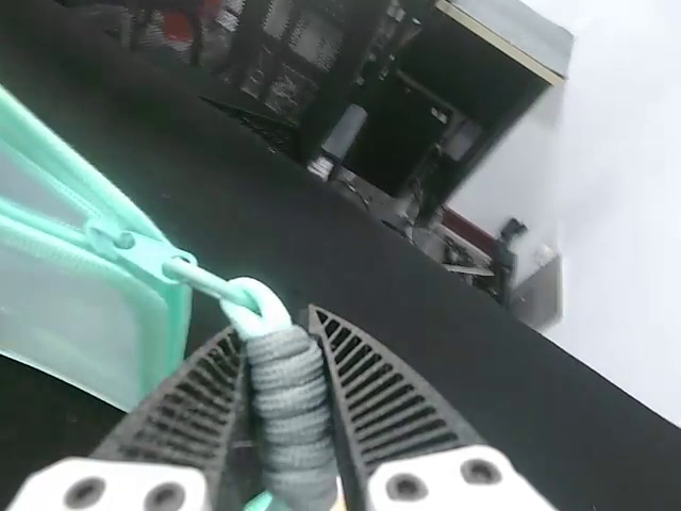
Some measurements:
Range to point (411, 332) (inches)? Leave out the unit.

17.3

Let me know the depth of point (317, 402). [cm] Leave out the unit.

10.5

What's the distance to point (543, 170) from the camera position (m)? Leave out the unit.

1.708

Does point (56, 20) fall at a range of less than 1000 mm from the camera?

Yes

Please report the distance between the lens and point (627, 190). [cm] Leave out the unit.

131.6

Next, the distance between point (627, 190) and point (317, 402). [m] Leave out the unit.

1.463

